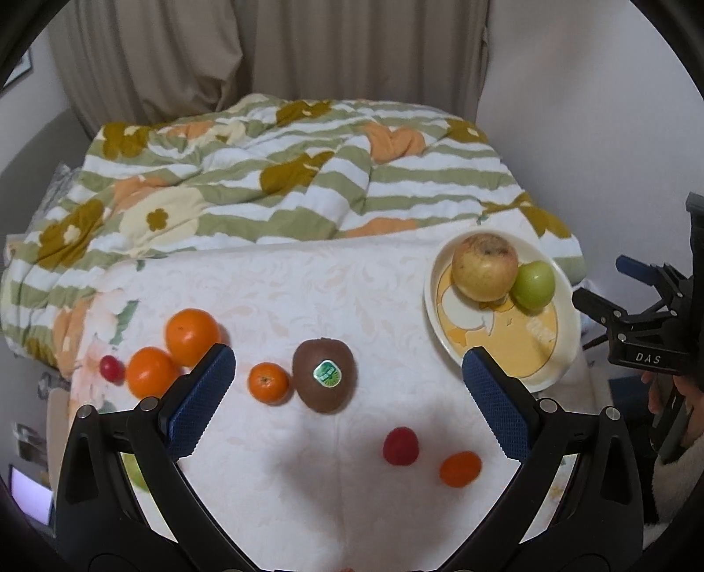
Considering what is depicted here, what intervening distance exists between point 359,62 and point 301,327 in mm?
1244

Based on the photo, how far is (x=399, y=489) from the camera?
17.1 centimetres

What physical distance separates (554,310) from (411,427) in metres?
0.223

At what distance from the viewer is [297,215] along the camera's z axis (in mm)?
512

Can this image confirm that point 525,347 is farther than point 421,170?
No

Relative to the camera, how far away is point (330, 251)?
12.59 inches

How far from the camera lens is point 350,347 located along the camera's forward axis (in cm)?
25.0

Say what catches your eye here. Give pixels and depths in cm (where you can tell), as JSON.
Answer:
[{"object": "small red fruit", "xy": [111, 368]}, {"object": "small orange tomato-like fruit", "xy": [460, 469], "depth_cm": 15.8}, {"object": "smaller green apple", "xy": [534, 284], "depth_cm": 23.7}, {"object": "large yellowish-red apple", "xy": [485, 272], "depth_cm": 23.0}, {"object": "white cloth-covered tabletop", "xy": [308, 291], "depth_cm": 28.6}]

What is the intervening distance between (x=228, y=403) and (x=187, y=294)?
0.462 ft

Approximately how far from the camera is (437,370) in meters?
0.237

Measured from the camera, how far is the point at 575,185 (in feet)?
1.970

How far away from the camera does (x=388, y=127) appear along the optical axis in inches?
34.18

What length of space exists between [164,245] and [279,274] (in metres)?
0.467

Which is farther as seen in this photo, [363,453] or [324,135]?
[324,135]

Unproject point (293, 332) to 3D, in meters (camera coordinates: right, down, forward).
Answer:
(-0.056, 0.062, 0.259)

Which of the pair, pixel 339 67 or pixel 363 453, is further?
pixel 339 67

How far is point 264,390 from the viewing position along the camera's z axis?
19.9 centimetres

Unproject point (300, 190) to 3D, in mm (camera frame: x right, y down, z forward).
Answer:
(-113, -178, 589)
